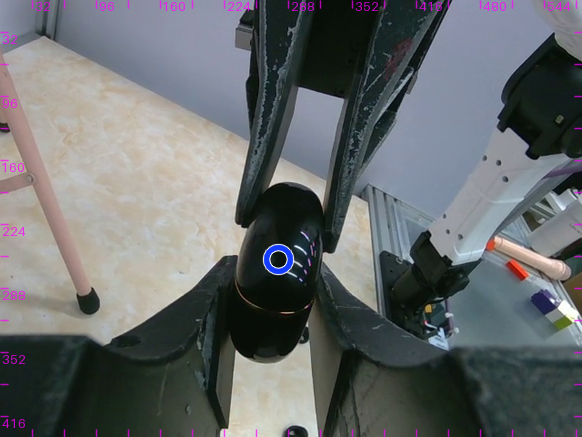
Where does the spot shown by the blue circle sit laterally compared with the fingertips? right 0.2 cm
